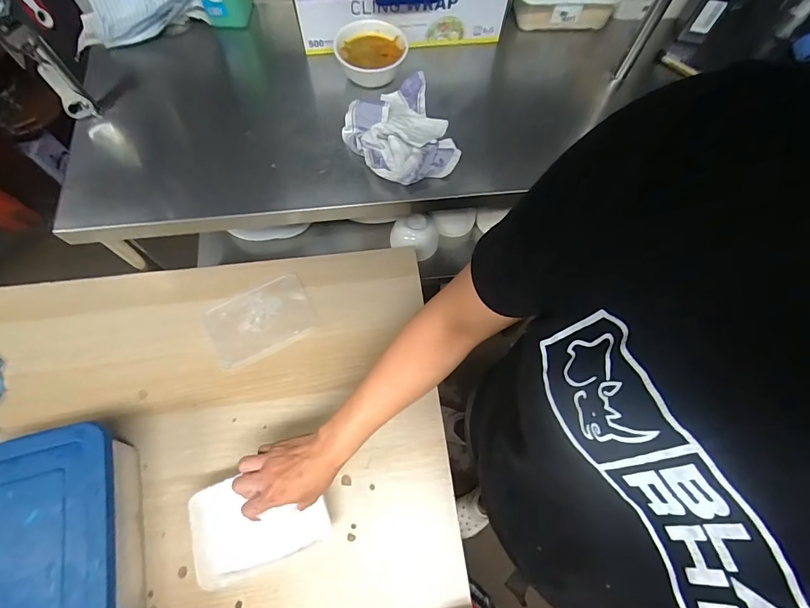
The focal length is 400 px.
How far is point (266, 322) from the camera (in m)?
0.692
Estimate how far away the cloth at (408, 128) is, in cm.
62.5
